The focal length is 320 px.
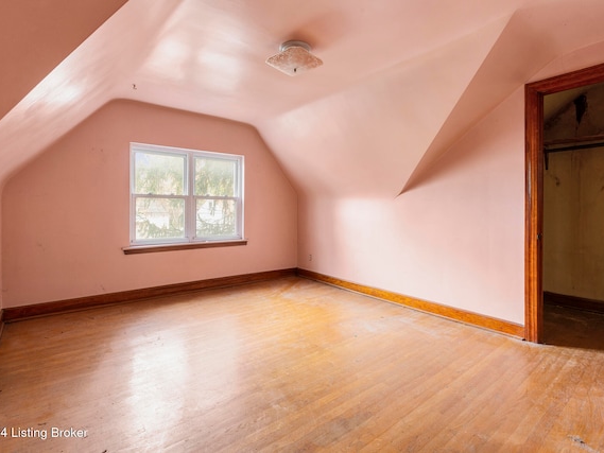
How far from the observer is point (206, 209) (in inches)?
180

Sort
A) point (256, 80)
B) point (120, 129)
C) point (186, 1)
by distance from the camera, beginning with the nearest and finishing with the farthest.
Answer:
point (186, 1), point (256, 80), point (120, 129)

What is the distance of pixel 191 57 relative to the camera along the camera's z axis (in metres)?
2.63

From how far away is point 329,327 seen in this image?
3101 mm

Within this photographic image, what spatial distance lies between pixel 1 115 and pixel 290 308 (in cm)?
294

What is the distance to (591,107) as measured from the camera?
136 inches

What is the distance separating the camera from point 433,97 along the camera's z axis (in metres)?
2.71

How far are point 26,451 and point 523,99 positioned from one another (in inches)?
156

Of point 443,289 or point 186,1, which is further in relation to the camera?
point 443,289

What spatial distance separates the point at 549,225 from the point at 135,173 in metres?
5.06

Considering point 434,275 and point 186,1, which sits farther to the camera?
point 434,275

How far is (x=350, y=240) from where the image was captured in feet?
14.8

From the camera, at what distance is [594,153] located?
3442 millimetres

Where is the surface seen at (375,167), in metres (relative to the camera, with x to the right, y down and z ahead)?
(0.85, -0.69, 3.73)

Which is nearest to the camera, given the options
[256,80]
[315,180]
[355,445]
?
[355,445]

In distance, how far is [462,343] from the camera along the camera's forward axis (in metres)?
2.70

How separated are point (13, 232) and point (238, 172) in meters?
2.65

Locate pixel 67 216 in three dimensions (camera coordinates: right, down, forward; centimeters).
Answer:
(-254, -10, 355)

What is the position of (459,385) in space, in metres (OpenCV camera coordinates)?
(1.01, 1.02, 2.05)

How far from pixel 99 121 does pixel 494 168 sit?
414 cm

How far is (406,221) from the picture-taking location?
3739 millimetres

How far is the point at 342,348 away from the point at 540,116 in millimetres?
2514

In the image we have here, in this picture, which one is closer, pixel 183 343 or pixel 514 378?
pixel 514 378
